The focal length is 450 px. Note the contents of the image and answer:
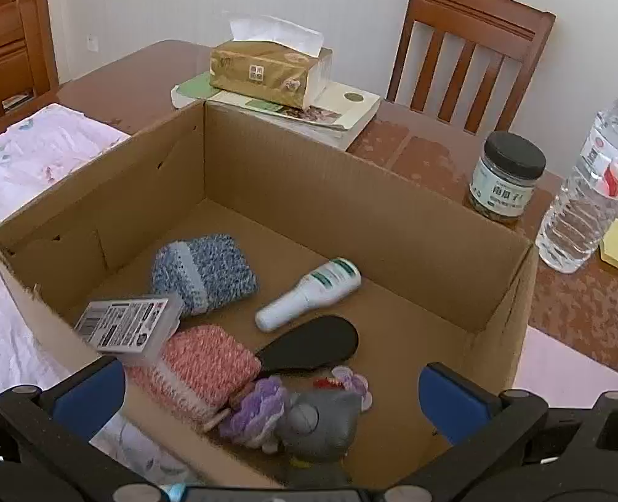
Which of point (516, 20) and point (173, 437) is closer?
point (173, 437)

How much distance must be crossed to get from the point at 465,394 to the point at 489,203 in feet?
1.312

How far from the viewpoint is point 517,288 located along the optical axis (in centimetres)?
28.4

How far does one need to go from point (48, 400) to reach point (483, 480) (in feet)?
0.307

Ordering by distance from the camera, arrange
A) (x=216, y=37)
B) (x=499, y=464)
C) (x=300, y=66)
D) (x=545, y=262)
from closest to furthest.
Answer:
(x=499, y=464) < (x=545, y=262) < (x=300, y=66) < (x=216, y=37)

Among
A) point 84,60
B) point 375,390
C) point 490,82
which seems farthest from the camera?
point 84,60

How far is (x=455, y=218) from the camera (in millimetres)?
304

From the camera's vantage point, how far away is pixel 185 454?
0.700 ft

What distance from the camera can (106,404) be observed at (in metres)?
0.115

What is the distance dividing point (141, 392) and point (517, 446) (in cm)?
15.1

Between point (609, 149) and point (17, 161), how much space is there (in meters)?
0.605

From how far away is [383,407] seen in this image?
11.94 inches

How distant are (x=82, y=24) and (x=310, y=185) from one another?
76.68 inches

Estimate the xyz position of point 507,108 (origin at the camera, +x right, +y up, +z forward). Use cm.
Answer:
(52.5, 37.2, 108.4)

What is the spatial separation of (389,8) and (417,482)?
4.332ft

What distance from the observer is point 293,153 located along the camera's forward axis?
1.133 feet

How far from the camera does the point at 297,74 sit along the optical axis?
50.8 cm

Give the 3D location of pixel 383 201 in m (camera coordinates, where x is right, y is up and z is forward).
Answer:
(0.054, 0.036, 0.329)

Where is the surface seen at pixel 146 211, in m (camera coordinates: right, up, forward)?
(-0.131, 0.032, 0.354)

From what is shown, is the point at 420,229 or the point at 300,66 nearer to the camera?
the point at 420,229

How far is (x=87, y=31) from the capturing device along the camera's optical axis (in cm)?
171.9

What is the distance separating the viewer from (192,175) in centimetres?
39.5

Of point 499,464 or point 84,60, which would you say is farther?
point 84,60
